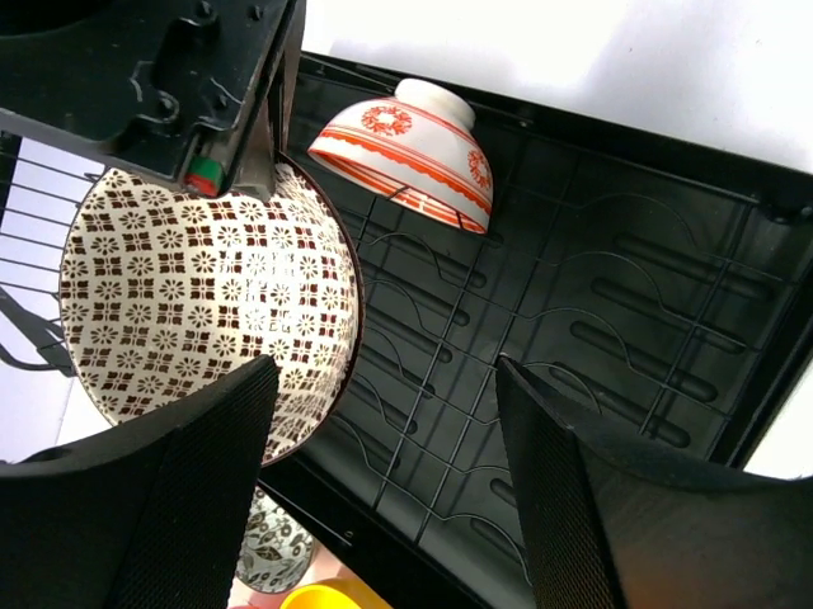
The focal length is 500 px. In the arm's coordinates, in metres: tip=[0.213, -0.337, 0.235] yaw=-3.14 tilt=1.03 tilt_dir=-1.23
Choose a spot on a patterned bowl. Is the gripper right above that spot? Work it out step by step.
Patterned bowl: pixel (182, 286)
Going straight down, the gripper lands at: (546, 353)
Offset right in the image ~ -0.107 m
Offset up in the image ~ 0.029 m
Image right, in the arm's axes = (cos(yaw), sin(yaw)) = (cos(-3.14), sin(-3.14)) = (-1.000, -0.002)
Image up, in the arm's axes = (-sin(yaw), cos(yaw)) = (0.002, -1.000)
Move = offset right * image right + offset up * image up = -0.107 * (-1.000, -0.002) + 0.029 * (0.002, -1.000) = (0.107, -0.029) m
Target = tip + move = (0.213, -0.337) + (0.107, -0.029) = (0.320, -0.366) m
Length of the move = sqrt(0.107**2 + (-0.029)**2) = 0.111 m
Lined up (within 0.02 m)? 0.111 >= 0.02, so no
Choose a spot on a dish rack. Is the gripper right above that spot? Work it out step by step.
Dish rack: pixel (639, 269)
Going straight down, the gripper lands at: (546, 353)
Offset right in the image ~ 0.057 m
Offset up in the image ~ 0.051 m
Image right, in the arm's axes = (cos(yaw), sin(yaw)) = (cos(-3.14), sin(-3.14)) = (-1.000, -0.002)
Image up, in the arm's axes = (-sin(yaw), cos(yaw)) = (0.002, -1.000)
Move = offset right * image right + offset up * image up = 0.057 * (-1.000, -0.002) + 0.051 * (0.002, -1.000) = (-0.057, -0.051) m
Target = tip + move = (0.213, -0.337) + (-0.057, -0.051) = (0.156, -0.388) m
Length of the move = sqrt((-0.057)**2 + (-0.051)**2) = 0.076 m
Lined up (within 0.02 m)? 0.076 >= 0.02, so no
